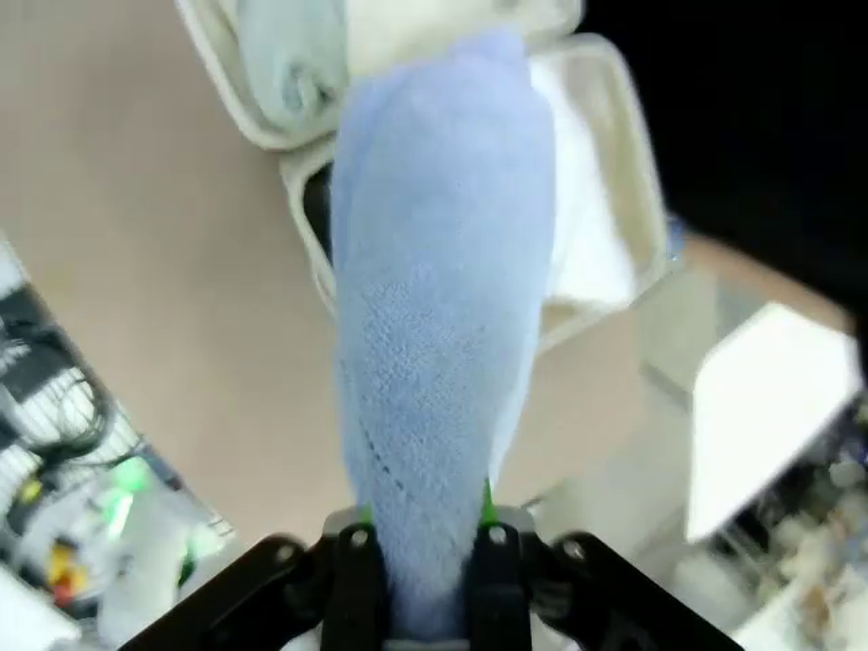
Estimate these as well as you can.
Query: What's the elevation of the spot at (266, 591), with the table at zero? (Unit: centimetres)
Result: 40.1
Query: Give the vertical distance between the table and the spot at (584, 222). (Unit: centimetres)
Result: 13.8
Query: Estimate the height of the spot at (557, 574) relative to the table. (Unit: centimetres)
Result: 41.3
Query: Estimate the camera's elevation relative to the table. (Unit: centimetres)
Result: 46.5
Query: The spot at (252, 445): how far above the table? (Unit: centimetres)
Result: 0.0
